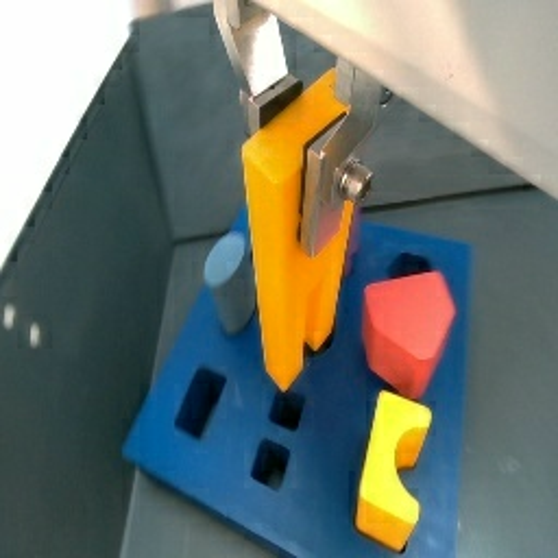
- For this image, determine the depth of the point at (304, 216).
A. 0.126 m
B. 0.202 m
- A
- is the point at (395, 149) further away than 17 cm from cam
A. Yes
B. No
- A
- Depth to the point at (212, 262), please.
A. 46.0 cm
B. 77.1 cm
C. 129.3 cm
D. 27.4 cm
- D
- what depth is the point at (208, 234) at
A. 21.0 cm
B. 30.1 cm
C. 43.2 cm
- C
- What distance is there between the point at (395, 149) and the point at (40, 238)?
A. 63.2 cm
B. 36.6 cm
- B
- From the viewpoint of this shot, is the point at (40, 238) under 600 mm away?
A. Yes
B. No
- A
